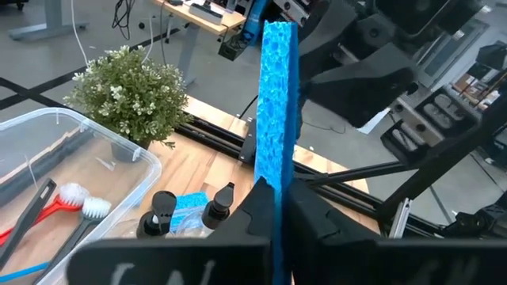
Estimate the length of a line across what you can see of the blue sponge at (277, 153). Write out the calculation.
Physical size ≈ 1.4 cm
Edge pixels: (256, 152), (292, 154)
Size in pixels = √((292 - 256)² + (154 - 152)²) = 36 px
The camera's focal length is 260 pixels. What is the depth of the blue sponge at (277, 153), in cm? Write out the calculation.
Depth = focal length × physical size / size in pixels = 260 × 1.4 / 36 = 10.1 cm
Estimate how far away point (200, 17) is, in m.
1.746
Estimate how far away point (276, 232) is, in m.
0.088
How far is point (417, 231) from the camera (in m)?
0.717
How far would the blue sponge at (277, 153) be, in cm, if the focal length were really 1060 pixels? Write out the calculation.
Depth = focal length × physical size / size in pixels = 1060 × 1.4 / 36 = 41.2 cm
